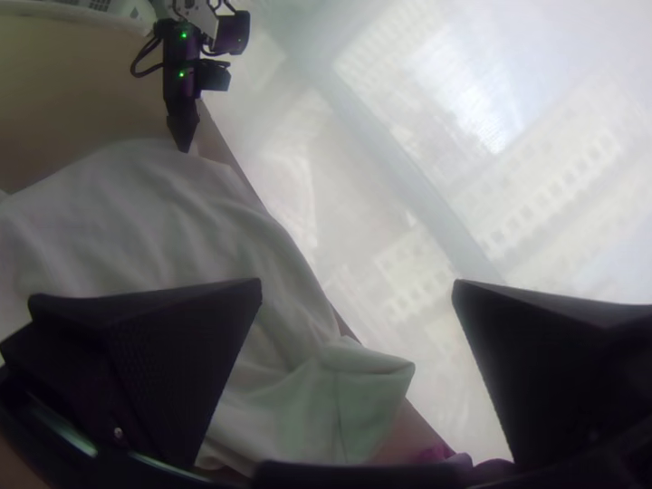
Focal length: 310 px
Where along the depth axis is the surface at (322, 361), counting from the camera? 41.8 centimeters
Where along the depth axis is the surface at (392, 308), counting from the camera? 69.3 centimeters
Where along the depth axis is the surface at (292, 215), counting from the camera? 78.2 centimeters
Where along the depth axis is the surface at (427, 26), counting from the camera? 50.6 centimeters
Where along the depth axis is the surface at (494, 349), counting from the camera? 7.5 centimeters
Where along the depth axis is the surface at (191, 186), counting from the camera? 44.0 centimeters
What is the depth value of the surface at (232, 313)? 8.9 centimeters
